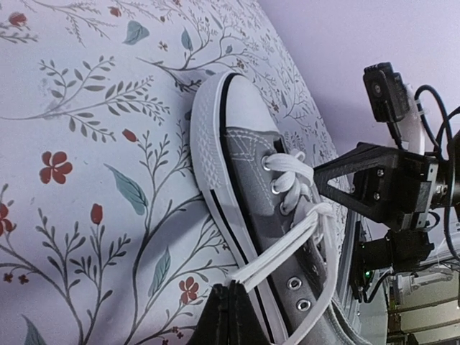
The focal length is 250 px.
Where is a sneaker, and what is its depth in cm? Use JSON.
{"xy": [272, 218], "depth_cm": 14.3}
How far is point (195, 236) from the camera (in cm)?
14.5
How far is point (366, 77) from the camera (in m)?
0.19
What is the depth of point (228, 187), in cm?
14.6
